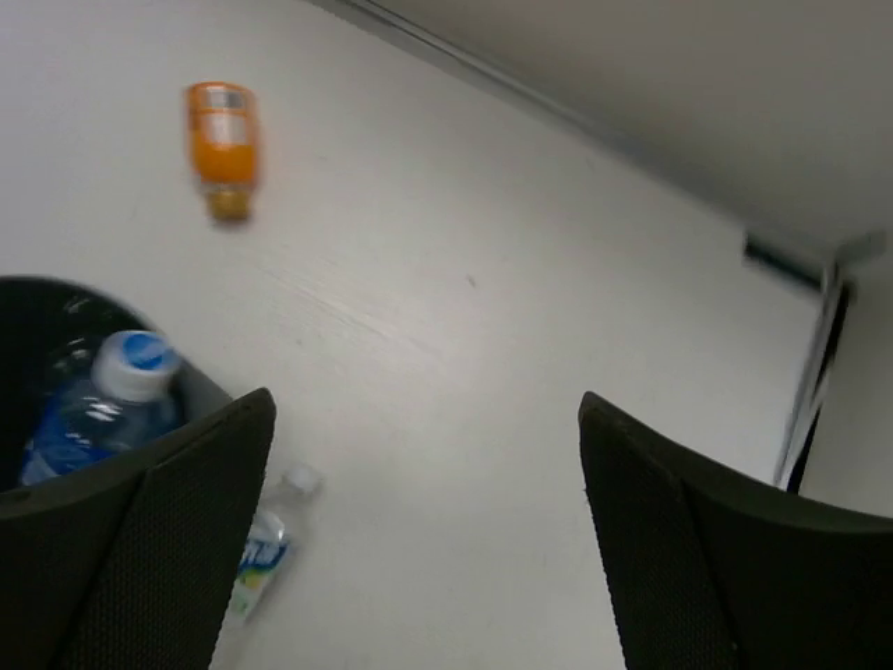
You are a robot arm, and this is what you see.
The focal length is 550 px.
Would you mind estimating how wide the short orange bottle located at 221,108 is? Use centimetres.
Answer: 6.1 centimetres
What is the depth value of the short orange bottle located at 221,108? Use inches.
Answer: 19.6 inches
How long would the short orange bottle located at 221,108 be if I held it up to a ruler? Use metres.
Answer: 0.124 metres
